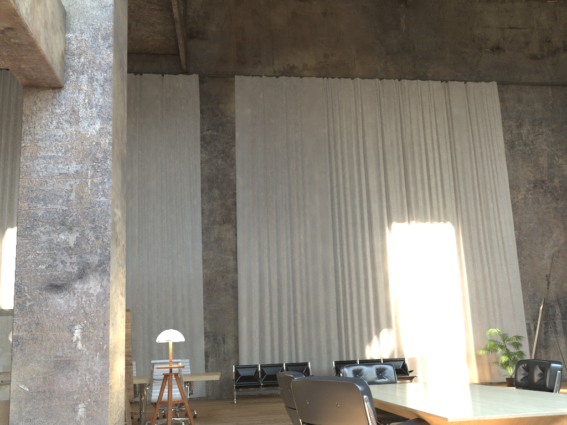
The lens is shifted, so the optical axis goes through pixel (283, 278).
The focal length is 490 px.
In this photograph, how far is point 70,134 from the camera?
4.04 m

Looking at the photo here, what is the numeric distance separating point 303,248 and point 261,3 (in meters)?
7.34

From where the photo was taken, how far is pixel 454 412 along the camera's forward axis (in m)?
2.39

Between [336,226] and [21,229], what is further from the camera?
[336,226]

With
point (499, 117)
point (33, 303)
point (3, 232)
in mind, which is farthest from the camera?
point (499, 117)

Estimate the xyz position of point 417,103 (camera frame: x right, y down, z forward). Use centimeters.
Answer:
(381, -500, 1388)

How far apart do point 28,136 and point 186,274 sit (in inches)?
333

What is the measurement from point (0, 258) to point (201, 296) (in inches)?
196

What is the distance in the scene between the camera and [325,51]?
46.0 feet

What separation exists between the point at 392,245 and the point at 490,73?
6.33 m

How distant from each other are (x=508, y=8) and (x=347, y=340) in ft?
37.6

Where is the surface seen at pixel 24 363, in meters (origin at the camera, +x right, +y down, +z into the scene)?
(-1.98, 0.65, 3.71)

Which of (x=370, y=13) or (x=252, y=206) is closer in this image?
(x=252, y=206)

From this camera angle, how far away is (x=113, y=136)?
4.15 meters

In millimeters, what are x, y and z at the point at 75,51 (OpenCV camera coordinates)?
(-1781, -1941, 4158)

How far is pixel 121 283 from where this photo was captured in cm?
431

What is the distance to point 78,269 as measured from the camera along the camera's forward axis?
12.7 feet

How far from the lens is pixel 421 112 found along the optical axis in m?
13.9

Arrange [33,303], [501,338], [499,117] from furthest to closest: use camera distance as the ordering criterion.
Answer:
[499,117] > [501,338] > [33,303]

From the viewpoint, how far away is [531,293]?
44.4ft

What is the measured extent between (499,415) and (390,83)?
43.9 ft

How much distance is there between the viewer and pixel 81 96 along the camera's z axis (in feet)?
13.5

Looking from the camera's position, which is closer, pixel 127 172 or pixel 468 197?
pixel 127 172
